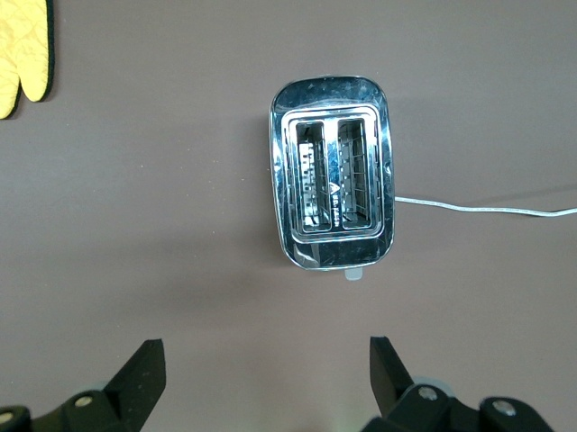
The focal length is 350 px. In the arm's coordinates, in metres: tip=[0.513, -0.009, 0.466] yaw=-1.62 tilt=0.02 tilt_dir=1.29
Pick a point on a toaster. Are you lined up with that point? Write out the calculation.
Toaster: pixel (331, 195)
Spot straight below the gripper: (285, 237)
Offset right in the image ≈ 0.059 m
Offset up in the image ≈ 0.055 m
Image right, in the arm's axes = (cos(yaw), sin(yaw)) = (cos(-1.62), sin(-1.62)) = (-0.049, -0.999)
Image up, in the arm's axes = (-sin(yaw), cos(yaw)) = (0.999, -0.049)
Move = offset right × image right + offset up × image up = 0.059 × (-0.049, -0.999) + 0.055 × (0.999, -0.049) = (0.052, -0.062) m
Target = tip + move = (0.513, -0.009) + (0.052, -0.062) = (0.565, -0.071) m
Distance to move = √(0.052² + (-0.062)²) = 0.081 m
Lined up (within 0.02 m)? 0.081 ≥ 0.02, so no
